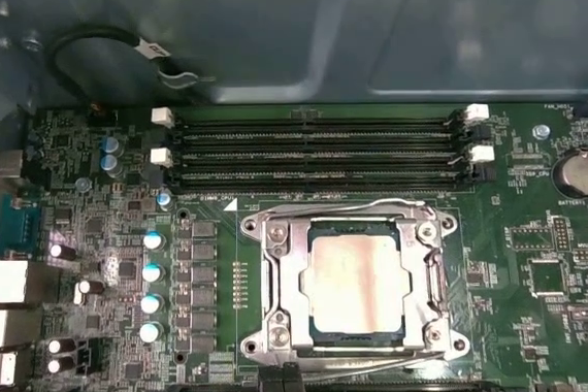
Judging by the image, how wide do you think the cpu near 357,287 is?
In reality, the cpu near 357,287 is 1.9 inches wide.
